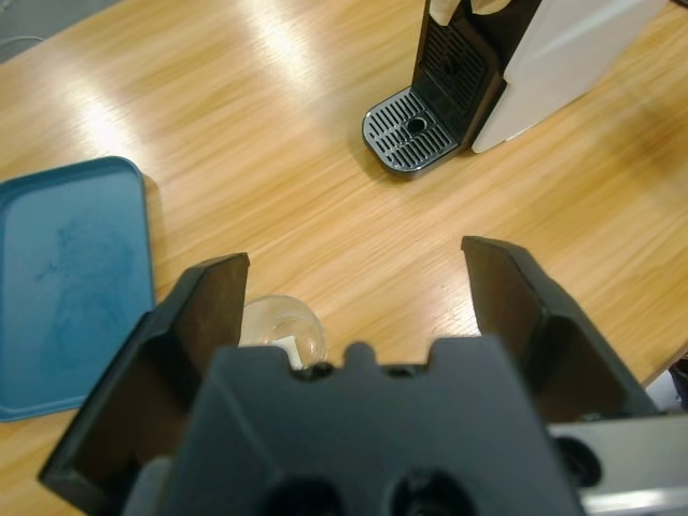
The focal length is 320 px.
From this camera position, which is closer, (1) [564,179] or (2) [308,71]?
(1) [564,179]

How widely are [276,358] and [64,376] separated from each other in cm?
34.8

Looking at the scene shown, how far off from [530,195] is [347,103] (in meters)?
0.221

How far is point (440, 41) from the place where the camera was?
0.268m

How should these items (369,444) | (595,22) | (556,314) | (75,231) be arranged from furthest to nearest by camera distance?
(75,231) > (595,22) > (556,314) > (369,444)

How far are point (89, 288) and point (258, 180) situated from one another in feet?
0.633

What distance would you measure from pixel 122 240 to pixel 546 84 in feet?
1.369

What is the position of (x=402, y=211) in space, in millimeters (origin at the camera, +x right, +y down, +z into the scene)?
(60, -47, 331)

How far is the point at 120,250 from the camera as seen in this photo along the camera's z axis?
32.0cm

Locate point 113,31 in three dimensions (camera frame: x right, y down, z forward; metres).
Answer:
(-0.279, -0.274, 0.401)

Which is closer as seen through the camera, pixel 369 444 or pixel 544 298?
pixel 369 444

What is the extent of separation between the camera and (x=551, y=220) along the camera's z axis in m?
0.325

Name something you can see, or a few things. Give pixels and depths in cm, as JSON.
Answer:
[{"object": "tumbler", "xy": [282, 325], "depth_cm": 30.0}]

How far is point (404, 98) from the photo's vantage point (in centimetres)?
33.8

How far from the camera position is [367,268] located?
1.030ft

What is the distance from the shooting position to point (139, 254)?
318 millimetres

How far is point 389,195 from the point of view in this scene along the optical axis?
0.336 metres

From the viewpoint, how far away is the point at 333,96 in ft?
1.214
